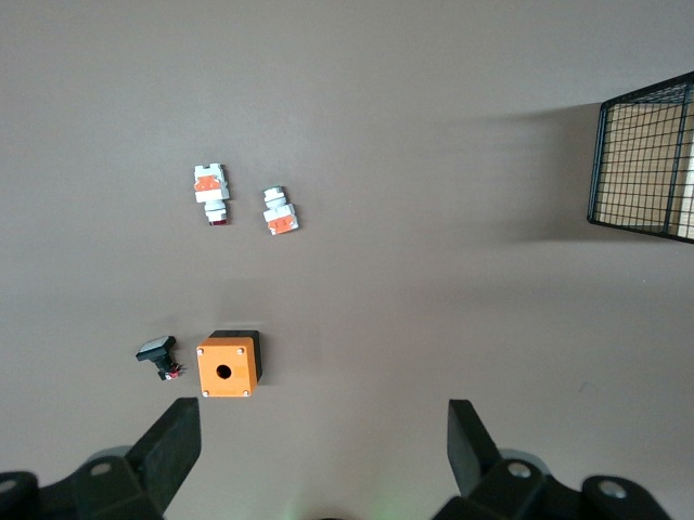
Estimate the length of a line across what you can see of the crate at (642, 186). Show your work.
Real span ≈ 16.9 cm
Edges: (640, 89), (640, 232)
Apparent span = 232 - 89 = 143 px
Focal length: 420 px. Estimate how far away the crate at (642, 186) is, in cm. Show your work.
Distance from the camera = focal length × real span / apparent span = 420 × 16.9 / 143 = 49.6 cm
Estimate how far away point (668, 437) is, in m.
0.626
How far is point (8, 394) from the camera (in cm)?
68.5
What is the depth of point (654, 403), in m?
0.616
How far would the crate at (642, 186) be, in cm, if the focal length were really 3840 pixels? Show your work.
Distance from the camera = focal length × real span / apparent span = 3840 × 16.9 / 143 = 453.8 cm
